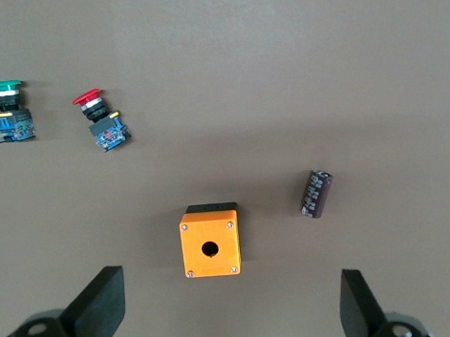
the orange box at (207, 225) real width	3 inches
